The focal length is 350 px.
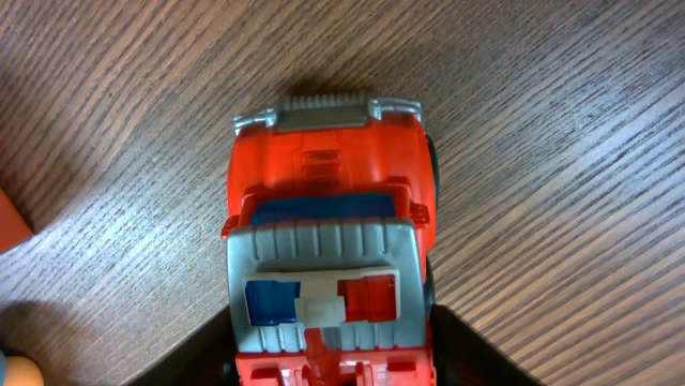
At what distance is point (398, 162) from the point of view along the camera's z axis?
0.080 m

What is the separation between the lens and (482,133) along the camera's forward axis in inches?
4.92

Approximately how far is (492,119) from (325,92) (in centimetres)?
6.0

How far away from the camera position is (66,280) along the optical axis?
152 mm

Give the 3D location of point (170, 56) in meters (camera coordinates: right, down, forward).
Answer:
(-0.059, -0.047, 0.120)

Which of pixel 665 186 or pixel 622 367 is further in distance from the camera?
pixel 622 367

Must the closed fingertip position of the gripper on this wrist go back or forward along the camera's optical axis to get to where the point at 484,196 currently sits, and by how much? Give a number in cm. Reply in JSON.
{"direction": "forward", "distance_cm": 3.8}

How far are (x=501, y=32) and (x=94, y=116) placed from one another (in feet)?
0.482

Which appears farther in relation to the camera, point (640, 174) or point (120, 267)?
point (120, 267)

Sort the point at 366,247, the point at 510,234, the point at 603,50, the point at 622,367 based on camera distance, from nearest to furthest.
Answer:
the point at 366,247 < the point at 603,50 < the point at 510,234 < the point at 622,367

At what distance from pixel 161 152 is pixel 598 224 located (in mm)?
172

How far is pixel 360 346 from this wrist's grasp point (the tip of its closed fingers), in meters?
0.024

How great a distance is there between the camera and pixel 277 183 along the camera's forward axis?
0.266 feet

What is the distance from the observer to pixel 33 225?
14.4 cm

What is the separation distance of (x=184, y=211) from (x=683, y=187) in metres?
0.192

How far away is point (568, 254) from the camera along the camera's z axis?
0.140 meters

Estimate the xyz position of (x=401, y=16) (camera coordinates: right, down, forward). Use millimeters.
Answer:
(21, -57, 113)

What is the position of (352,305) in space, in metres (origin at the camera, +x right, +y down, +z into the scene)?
(0.003, 0.023, 0.069)

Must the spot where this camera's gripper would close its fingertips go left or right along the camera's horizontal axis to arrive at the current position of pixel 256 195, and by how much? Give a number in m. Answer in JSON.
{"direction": "left", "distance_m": 0.019}

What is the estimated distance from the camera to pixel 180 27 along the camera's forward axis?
0.383 ft

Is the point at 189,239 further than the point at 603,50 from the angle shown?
Yes

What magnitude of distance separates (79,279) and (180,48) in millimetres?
111

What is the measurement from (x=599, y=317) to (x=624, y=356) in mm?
26

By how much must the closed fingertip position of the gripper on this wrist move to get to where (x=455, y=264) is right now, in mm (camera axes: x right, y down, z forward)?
(48, -5, 48)

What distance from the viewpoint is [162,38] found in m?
0.118

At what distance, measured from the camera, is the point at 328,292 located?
0.220 ft

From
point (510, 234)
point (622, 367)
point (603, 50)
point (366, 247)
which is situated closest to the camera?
point (366, 247)
